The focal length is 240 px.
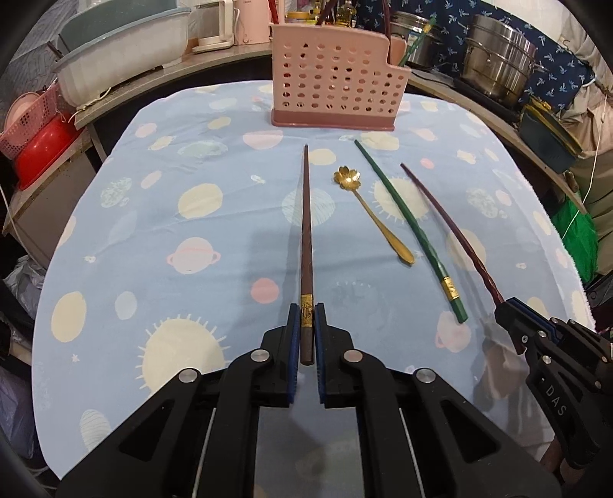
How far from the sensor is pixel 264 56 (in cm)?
54.2

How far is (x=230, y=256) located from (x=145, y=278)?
7.7 centimetres

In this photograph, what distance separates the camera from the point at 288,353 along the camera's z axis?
0.258 feet

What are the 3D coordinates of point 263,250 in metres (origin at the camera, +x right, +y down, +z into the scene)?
(-0.034, 0.001, 0.181)

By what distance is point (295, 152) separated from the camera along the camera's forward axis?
0.26 metres

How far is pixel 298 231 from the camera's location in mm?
193

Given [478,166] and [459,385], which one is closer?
[459,385]

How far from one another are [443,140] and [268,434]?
426mm

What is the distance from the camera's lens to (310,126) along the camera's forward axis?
291 mm

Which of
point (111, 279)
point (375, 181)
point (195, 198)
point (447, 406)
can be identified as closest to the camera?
point (447, 406)

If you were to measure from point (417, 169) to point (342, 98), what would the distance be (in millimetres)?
135

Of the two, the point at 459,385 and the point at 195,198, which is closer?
the point at 459,385

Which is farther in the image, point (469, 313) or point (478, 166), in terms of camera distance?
point (478, 166)

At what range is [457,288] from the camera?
0.17m

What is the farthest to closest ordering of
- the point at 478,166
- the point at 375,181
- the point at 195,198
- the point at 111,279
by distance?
1. the point at 478,166
2. the point at 375,181
3. the point at 195,198
4. the point at 111,279

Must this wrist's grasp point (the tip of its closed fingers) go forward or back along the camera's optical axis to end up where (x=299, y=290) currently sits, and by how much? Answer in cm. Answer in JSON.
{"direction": "forward", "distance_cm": 3.3}

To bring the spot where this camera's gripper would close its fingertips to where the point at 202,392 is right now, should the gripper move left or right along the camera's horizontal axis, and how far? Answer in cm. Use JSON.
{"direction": "left", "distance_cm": 3.2}

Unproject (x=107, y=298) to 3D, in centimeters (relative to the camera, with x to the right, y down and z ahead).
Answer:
(-17.0, 4.2, 14.4)

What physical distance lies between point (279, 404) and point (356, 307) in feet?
0.34

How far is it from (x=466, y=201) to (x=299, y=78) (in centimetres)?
25.1

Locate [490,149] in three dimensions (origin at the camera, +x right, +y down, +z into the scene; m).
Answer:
(0.341, -0.184, 0.311)

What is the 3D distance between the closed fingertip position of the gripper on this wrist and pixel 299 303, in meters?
0.03

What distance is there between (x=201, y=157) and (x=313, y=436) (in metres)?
0.29

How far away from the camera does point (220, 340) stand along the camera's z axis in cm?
13.9

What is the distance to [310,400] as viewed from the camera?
4.76 inches

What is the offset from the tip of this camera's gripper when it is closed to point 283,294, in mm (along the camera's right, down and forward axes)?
(-16, -3, 30)

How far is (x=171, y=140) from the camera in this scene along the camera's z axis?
26.9cm
